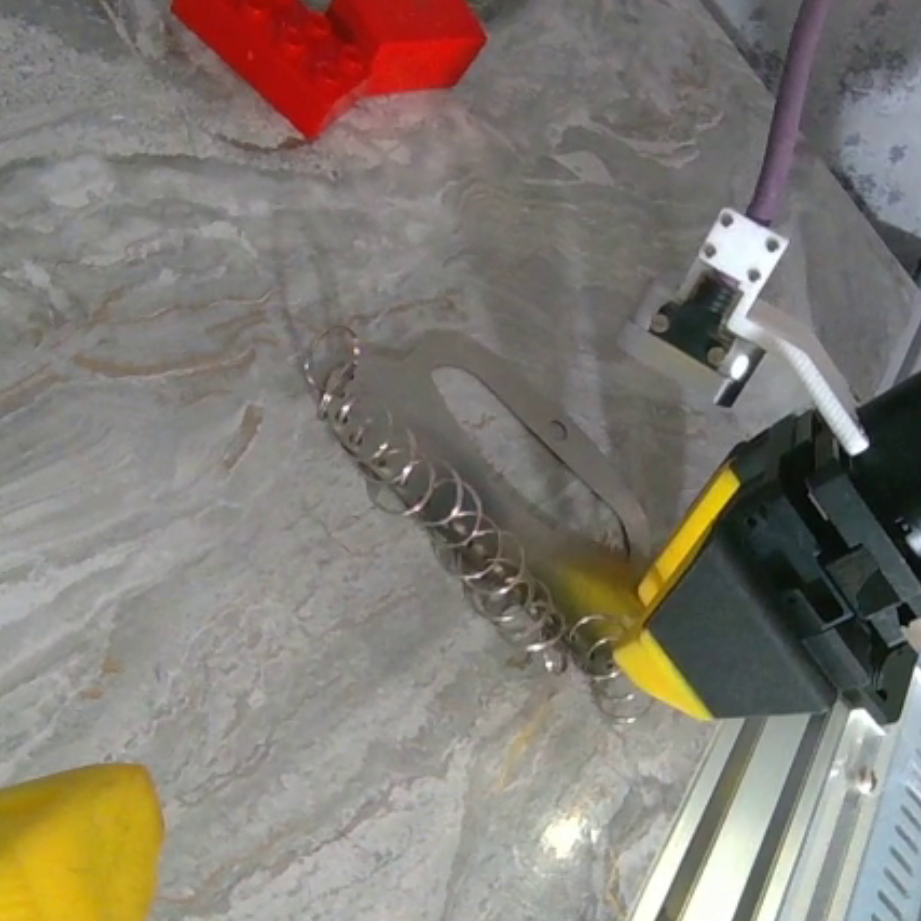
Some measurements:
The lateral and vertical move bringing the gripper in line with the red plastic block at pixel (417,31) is 5.3cm to the left and 9.4cm up.
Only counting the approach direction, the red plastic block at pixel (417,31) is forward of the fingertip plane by 30.3cm.
